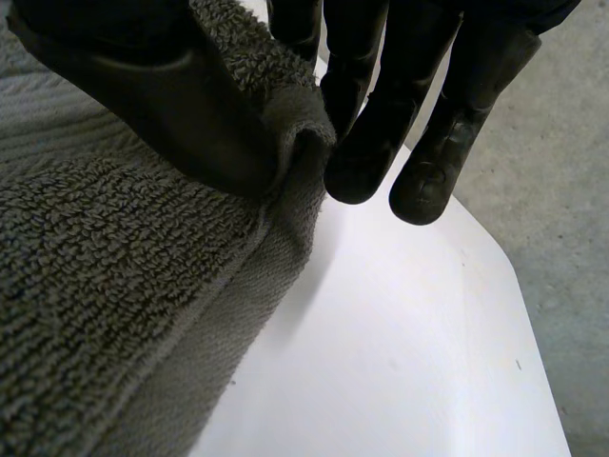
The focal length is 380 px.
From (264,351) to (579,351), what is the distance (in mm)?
643

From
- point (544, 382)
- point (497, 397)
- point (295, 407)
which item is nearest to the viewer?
point (295, 407)

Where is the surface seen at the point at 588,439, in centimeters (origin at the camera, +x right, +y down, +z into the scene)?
(50.0, 37.3, 64.9)

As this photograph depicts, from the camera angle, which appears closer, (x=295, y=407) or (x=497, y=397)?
(x=295, y=407)

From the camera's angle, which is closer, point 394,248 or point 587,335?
point 394,248

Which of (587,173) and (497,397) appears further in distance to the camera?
(587,173)

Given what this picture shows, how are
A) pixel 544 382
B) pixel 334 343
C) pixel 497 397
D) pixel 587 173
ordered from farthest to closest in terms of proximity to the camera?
pixel 587 173, pixel 544 382, pixel 497 397, pixel 334 343

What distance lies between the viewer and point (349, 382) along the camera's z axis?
6.64 inches

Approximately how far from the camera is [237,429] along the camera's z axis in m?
0.122

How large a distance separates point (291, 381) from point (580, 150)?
1.623 feet

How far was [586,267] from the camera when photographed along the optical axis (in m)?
0.520

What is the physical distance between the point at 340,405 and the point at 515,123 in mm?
451

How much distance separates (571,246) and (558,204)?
0.067 m

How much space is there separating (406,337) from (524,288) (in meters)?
0.438

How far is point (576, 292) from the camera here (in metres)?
0.542

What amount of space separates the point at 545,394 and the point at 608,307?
1.022 feet

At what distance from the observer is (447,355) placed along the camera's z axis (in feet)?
0.798

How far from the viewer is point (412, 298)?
25.6 cm

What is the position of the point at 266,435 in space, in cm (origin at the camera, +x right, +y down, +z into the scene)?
(-1.2, 7.2, 12.8)

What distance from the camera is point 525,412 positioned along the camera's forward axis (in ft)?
0.911

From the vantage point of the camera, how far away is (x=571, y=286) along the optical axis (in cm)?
53.9

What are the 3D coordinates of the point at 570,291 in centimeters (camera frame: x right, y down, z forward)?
(39.4, 9.7, 54.3)

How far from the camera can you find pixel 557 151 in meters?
0.469
